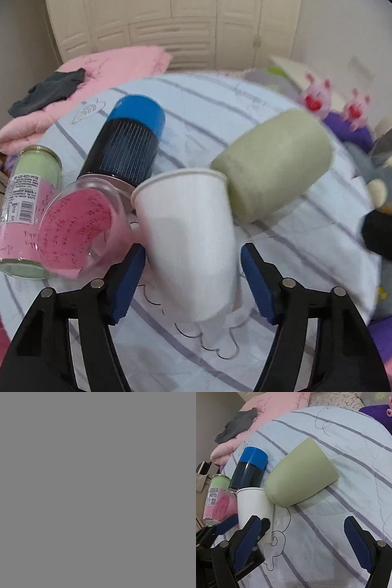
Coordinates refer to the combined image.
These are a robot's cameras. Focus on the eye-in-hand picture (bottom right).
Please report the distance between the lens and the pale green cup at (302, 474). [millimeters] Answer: 169 mm
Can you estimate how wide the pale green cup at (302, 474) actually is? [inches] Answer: 2.8 in
